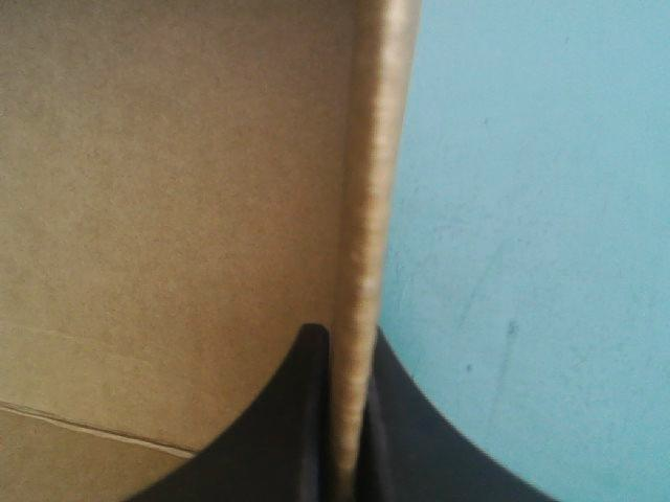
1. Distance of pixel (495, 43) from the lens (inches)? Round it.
15
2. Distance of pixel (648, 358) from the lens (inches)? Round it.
13
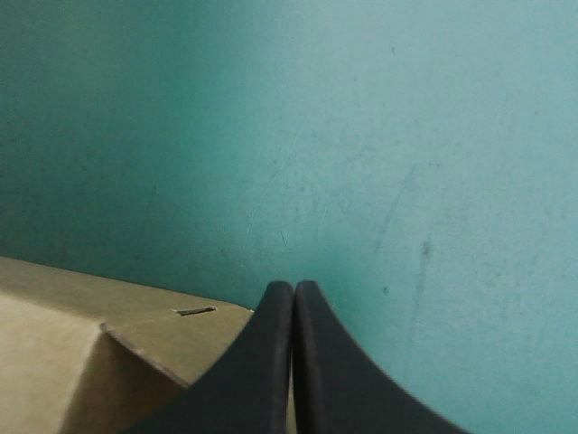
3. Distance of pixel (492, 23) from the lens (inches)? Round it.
12
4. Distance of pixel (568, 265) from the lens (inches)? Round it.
11
